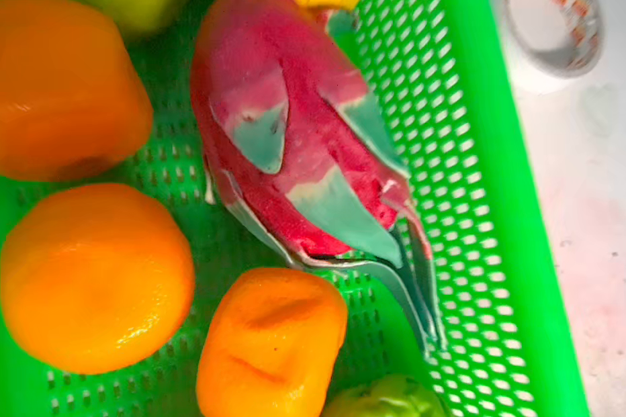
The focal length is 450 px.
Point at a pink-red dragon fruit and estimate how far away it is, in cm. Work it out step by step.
Location: (291, 124)
Edge pixels: (236, 214), (388, 135)
Size in the image = √((388 − 236)² + (214 − 135)²) = 171 px
Physical size ≈ 7.4 cm
Depth = focal length × physical size / size in the image = 450 × 7.4 / 171 = 19.5 cm
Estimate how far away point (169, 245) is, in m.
0.188
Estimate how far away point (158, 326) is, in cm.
18.7
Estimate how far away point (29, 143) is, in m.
0.174
